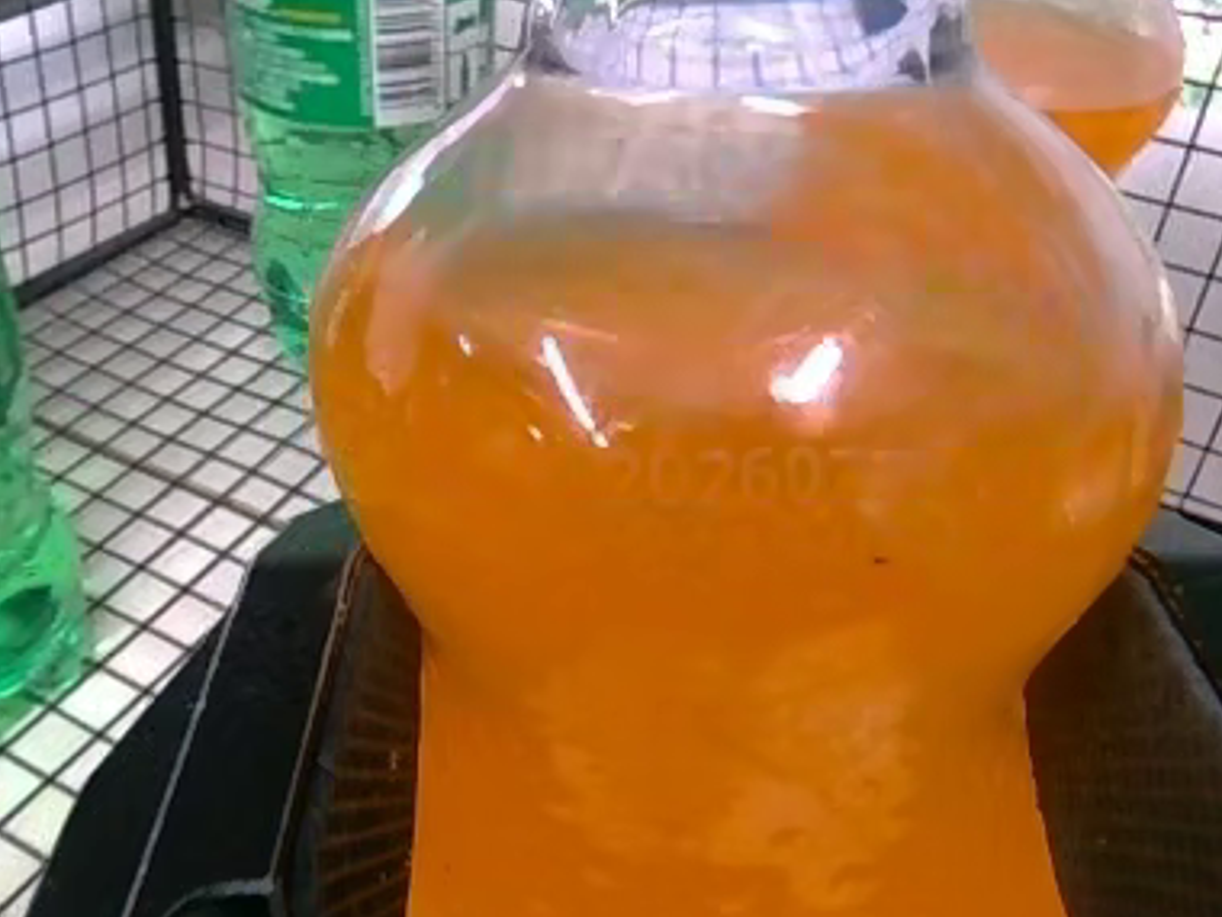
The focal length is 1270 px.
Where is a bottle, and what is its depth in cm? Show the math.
Pixel: (738, 645)
Edge pixels: (326, 447), (1175, 447)
Size in pixels = 1175 - 326 = 849 px
Real size ≈ 5.1 cm
Depth = focal length × real size / size in pixels = 1270 × 5.1 / 849 = 7.6 cm
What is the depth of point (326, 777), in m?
0.066
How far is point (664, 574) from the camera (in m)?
0.070
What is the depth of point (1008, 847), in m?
0.090
